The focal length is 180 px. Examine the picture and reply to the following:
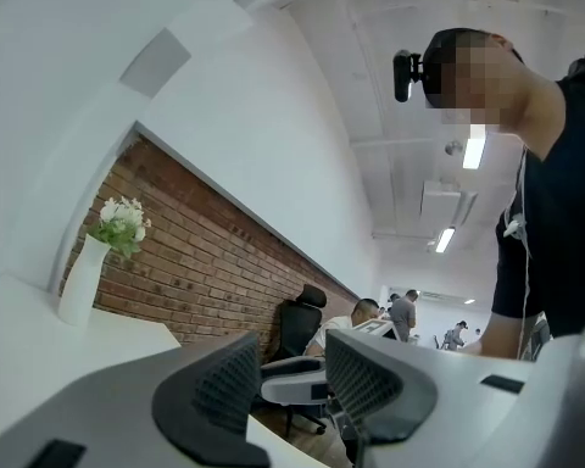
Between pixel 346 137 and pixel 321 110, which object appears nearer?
pixel 321 110

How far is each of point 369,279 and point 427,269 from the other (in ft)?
4.945

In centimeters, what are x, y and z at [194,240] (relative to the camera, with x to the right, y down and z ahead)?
(-49.3, 2.9, 86.4)

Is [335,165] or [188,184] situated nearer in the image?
[188,184]

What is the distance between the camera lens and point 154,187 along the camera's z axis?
681 millimetres

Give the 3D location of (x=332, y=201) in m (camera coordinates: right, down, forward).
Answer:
(0.403, -0.334, 1.848)

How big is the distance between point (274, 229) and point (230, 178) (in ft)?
1.448

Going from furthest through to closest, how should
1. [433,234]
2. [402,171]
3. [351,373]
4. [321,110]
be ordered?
[433,234] → [402,171] → [321,110] → [351,373]

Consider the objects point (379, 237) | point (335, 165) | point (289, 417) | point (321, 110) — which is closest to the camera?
point (289, 417)

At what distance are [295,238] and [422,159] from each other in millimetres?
2172

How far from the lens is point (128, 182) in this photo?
59.3 cm

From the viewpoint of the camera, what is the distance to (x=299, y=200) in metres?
1.366

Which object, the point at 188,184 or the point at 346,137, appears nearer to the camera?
the point at 188,184

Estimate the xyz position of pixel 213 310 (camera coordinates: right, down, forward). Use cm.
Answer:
(-46.3, 44.2, 97.7)

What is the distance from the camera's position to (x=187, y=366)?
6.2cm

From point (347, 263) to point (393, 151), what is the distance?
165.5 centimetres

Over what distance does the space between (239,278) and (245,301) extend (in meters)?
0.182

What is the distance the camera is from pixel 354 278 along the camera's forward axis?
9.371 ft

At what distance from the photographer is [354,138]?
2099 millimetres

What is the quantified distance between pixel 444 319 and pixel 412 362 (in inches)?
210.19

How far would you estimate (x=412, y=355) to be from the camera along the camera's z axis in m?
0.066

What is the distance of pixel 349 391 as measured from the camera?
8.1 cm

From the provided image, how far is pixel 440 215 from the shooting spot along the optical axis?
222.1cm
